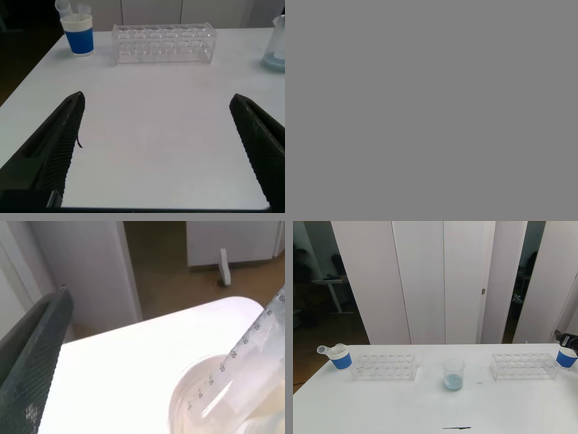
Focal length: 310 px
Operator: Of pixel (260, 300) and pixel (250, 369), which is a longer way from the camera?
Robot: That's pixel (260, 300).
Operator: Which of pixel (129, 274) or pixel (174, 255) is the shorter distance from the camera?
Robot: The closer one is pixel (129, 274).
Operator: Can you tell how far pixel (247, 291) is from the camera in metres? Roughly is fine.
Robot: The depth is 1.3m.
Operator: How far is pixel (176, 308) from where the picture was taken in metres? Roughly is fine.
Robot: 1.3m, roughly.
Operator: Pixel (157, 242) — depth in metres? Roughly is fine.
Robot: 1.7m.
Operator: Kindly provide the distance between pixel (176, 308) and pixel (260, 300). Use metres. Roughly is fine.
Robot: I'd say 0.4m.
